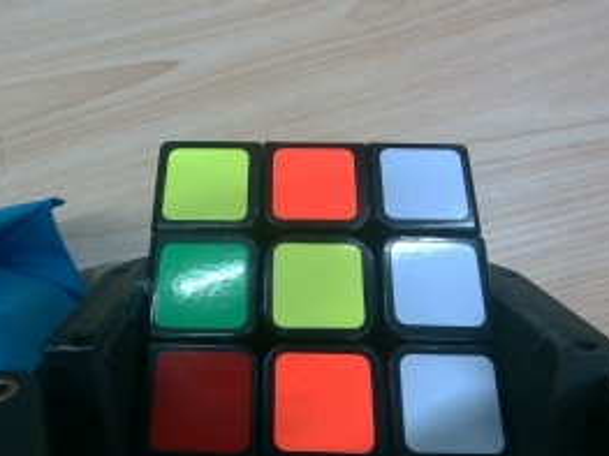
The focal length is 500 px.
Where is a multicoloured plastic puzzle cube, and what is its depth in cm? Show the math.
Location: (325, 371)
Opposite edges: (152, 306), (488, 309)
Size in pixels = sqrt((488 - 152)^2 + (309 - 306)^2) = 336 px
Real size ≈ 5.9 cm
Depth = focal length * real size / size in pixels = 500 * 5.9 / 336 = 8.8 cm
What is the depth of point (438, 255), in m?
0.09
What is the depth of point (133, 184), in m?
0.16
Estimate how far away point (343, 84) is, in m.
0.17
